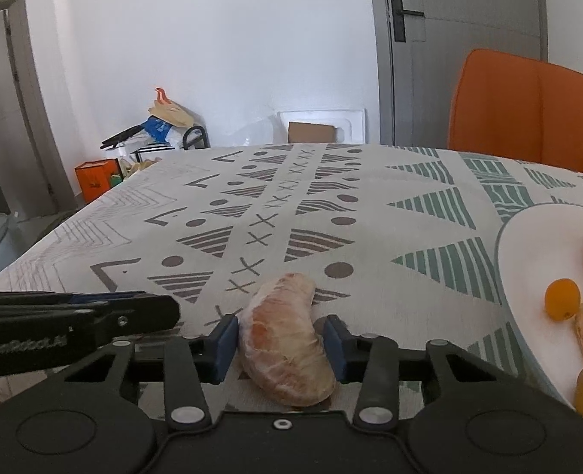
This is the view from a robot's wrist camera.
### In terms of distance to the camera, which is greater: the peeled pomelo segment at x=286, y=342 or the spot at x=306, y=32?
the spot at x=306, y=32

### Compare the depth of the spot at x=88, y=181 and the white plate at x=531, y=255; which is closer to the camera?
the white plate at x=531, y=255

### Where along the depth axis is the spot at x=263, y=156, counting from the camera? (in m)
about 0.420 metres

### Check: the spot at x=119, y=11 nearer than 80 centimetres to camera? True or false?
false

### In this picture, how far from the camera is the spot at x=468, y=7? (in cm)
about 101.6 centimetres

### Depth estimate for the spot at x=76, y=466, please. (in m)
about 0.033 metres

